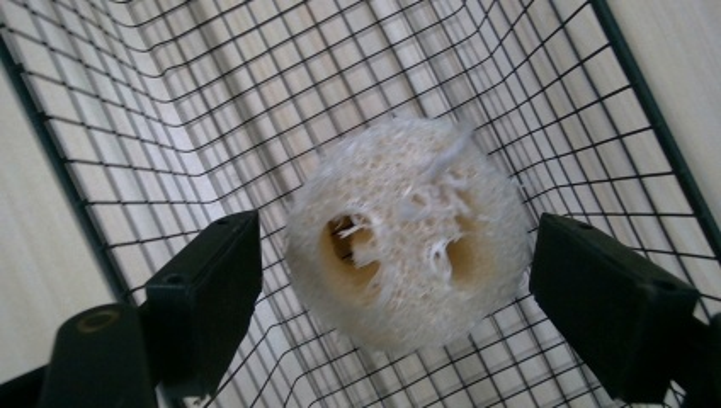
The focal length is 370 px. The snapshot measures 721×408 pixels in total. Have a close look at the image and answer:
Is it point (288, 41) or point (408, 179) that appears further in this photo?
point (288, 41)

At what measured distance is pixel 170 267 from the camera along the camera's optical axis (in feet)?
0.225

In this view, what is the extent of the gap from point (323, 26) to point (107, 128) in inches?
4.56

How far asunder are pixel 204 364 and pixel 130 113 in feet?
0.513

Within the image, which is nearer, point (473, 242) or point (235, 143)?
point (473, 242)

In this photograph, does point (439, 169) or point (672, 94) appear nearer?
point (439, 169)

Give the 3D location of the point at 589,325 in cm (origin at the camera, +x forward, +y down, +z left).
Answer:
(7.7, 2.5, -4.8)

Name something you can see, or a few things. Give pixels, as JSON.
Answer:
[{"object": "black wire basket", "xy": [155, 111]}]

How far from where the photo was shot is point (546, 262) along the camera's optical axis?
0.092 m

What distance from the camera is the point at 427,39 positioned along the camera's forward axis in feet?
0.561

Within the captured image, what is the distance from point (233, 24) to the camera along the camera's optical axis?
0.573ft

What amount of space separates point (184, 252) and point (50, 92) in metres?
0.169

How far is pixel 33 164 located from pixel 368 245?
7.35 inches

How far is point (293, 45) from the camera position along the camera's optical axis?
174mm

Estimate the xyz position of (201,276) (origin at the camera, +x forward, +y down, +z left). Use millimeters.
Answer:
(66, 13, 28)

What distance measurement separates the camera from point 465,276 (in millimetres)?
94

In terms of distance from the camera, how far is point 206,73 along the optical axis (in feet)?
0.577

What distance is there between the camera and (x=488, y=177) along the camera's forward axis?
0.087 m
